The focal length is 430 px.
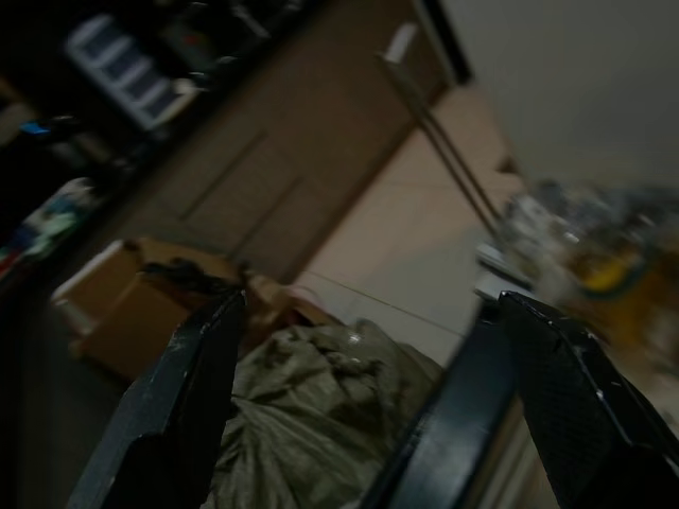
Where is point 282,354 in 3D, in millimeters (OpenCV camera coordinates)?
(-118, 199, 848)

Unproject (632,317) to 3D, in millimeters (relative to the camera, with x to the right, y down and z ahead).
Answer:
(639, 137, 921)

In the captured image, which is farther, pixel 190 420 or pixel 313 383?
pixel 313 383

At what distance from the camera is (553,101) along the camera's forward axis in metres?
0.880

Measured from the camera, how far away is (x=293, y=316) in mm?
1247

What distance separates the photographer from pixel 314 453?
754 millimetres

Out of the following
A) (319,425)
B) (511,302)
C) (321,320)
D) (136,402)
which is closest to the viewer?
(136,402)

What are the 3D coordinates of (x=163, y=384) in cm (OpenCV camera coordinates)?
(-3.0, 2.2, 7.2)

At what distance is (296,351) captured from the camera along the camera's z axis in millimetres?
829

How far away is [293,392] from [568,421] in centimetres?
75.6

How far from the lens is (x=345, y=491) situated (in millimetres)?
722

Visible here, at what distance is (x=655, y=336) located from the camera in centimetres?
91.1

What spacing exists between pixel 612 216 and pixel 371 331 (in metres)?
0.519

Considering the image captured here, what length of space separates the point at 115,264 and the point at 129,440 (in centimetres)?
107.4

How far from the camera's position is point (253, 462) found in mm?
757

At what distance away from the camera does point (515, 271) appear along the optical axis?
0.978m

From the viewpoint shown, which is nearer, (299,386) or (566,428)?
(566,428)

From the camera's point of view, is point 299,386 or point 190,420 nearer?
point 190,420

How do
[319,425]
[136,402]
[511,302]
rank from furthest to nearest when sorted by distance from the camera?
[319,425]
[511,302]
[136,402]

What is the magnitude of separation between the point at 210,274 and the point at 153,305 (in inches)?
6.24

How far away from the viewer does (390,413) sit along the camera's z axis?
77.7 centimetres

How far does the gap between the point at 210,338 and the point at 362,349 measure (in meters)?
0.787

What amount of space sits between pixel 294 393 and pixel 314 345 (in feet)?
0.351
